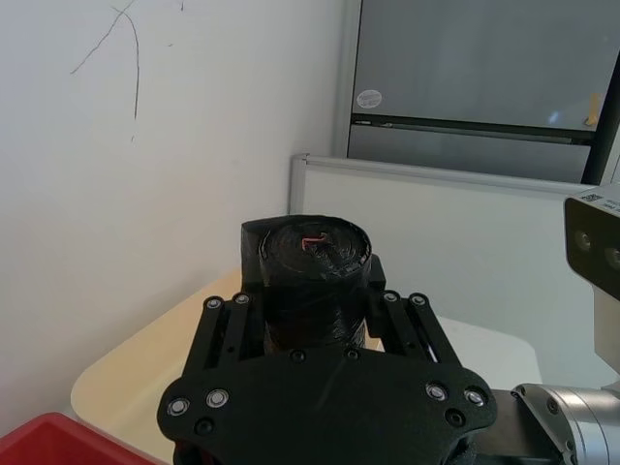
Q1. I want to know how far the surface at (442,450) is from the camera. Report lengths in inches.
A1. 4.0

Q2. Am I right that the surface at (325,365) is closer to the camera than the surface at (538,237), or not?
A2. yes

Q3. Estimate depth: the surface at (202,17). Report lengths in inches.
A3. 20.2

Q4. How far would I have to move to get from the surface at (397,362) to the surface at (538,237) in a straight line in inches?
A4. 30.2

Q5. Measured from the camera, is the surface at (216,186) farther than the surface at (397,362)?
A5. yes

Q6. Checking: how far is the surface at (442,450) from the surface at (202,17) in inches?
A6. 22.5

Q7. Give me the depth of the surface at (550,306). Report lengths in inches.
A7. 30.7

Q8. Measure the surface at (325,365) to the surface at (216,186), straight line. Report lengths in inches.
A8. 21.3

